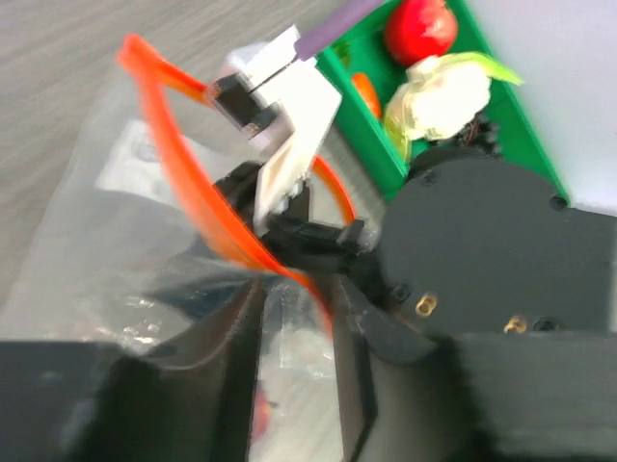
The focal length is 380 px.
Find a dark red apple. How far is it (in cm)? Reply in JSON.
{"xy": [420, 29], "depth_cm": 42.6}
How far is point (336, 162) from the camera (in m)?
0.42
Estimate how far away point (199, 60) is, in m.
0.36
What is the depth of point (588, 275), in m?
0.09
